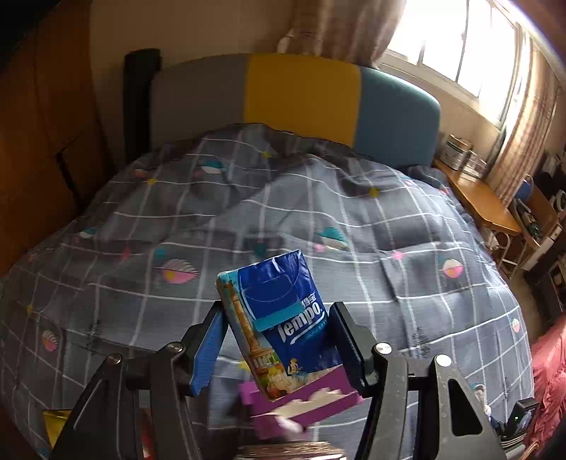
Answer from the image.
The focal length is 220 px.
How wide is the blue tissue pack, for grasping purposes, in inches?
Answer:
Maybe 1.8 in.
